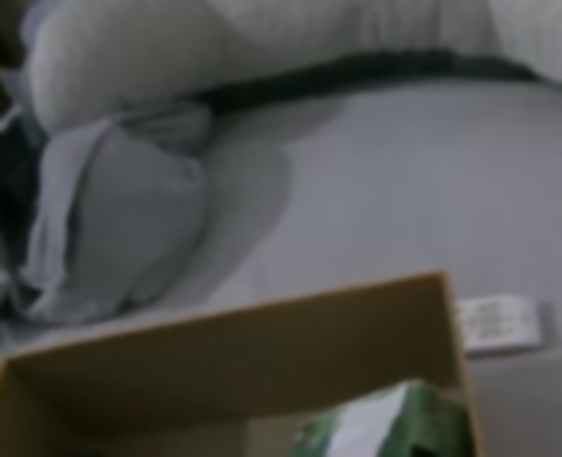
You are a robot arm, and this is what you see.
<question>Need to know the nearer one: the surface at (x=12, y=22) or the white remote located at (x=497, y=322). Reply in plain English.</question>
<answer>The white remote located at (x=497, y=322) is the nearer one.</answer>
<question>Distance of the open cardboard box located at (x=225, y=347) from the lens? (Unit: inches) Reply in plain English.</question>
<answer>Approximately 15 inches.</answer>
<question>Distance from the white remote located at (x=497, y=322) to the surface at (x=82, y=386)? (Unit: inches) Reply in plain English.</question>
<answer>approx 12 inches</answer>
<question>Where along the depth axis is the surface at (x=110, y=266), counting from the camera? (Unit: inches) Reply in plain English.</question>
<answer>The camera is 22 inches from the surface at (x=110, y=266).</answer>
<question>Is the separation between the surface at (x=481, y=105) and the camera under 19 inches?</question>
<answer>No.</answer>
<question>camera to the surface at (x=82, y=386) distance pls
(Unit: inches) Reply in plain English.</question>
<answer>16 inches or so.</answer>
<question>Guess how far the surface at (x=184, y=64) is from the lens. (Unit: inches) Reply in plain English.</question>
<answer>Depth: 28 inches.</answer>
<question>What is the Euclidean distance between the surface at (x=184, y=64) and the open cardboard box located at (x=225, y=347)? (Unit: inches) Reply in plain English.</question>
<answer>I'd say 17 inches.</answer>
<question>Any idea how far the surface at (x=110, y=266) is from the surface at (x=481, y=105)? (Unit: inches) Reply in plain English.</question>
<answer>About 17 inches, straight-line.</answer>
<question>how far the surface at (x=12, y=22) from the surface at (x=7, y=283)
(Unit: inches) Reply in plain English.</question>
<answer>~50 inches</answer>
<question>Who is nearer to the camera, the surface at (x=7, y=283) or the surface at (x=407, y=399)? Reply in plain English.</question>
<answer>The surface at (x=407, y=399) is nearer the lens.</answer>
